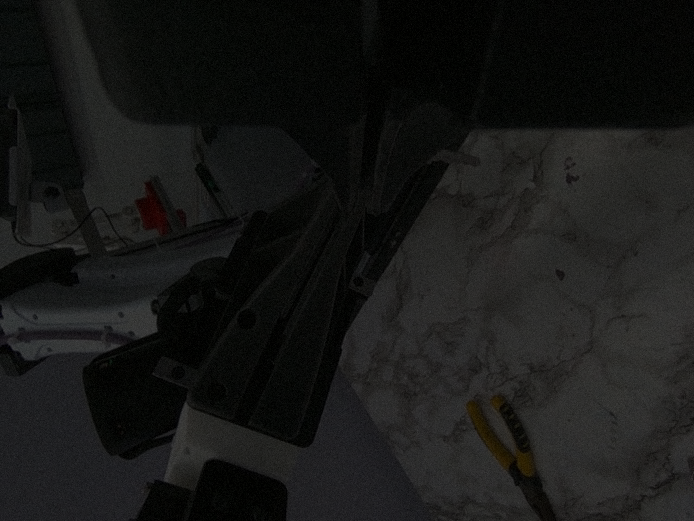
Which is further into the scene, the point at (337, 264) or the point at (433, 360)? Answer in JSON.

{"result": "point at (433, 360)"}

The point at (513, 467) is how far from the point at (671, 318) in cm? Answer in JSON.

{"result_cm": 23.8}

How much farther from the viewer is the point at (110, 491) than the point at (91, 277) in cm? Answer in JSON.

{"result_cm": 14.3}

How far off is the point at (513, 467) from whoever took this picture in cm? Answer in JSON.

{"result_cm": 43.8}

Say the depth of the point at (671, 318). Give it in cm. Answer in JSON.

{"result_cm": 28.6}

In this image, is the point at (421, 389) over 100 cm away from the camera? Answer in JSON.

{"result": false}

